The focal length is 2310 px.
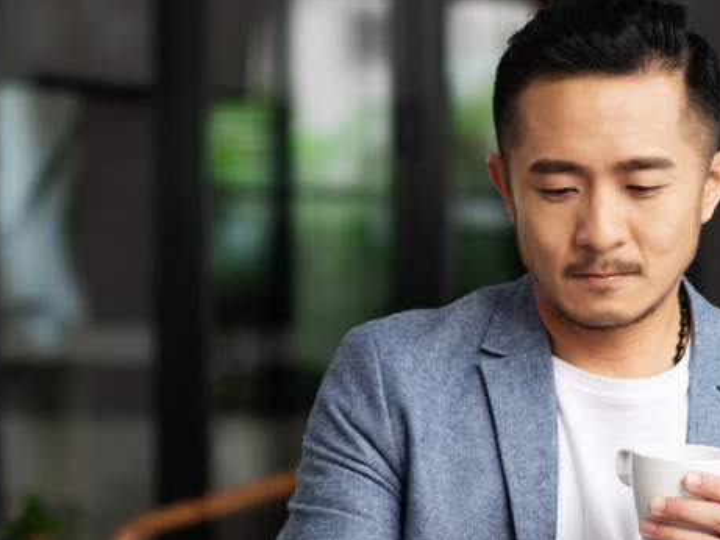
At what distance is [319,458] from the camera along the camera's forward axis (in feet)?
7.45

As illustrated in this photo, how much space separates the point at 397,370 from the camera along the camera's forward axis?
231cm

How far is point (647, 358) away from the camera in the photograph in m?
2.36

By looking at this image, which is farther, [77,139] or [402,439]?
[77,139]

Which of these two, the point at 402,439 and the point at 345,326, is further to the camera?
the point at 345,326

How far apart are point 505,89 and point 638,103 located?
129 millimetres

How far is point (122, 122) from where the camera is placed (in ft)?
22.4

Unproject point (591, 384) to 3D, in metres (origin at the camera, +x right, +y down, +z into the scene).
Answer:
(0.23, 0.12, 2.34)

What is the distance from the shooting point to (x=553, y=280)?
88.8 inches

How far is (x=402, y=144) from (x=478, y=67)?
11.3 inches

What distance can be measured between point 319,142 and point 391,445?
167 inches

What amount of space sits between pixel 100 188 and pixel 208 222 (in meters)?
0.45

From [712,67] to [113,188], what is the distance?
468cm

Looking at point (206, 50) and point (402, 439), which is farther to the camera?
point (206, 50)

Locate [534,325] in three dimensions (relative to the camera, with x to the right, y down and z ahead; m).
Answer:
(0.18, 0.06, 2.36)

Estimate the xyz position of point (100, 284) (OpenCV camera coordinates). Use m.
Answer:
(-0.78, 0.04, 6.91)

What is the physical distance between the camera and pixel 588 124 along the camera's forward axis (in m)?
2.22

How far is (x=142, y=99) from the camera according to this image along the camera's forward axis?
6.79 m

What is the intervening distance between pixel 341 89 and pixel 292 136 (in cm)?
21

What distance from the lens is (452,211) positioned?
6.23 m

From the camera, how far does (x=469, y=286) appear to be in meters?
6.26
